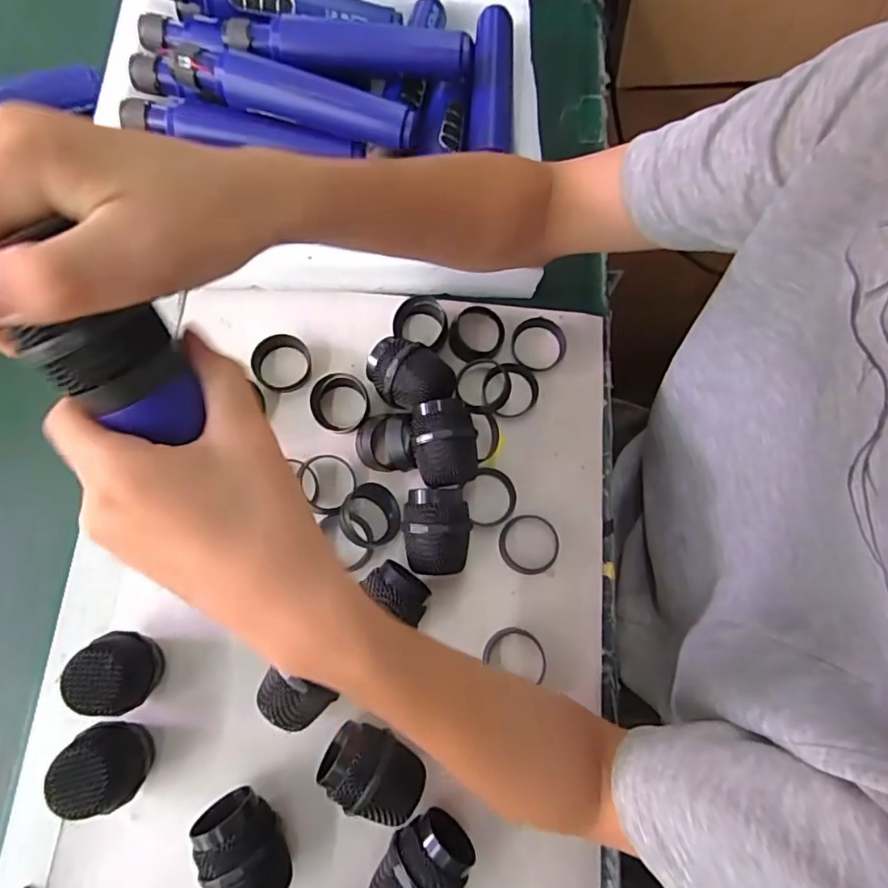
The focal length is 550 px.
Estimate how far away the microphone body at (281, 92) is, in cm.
41.6
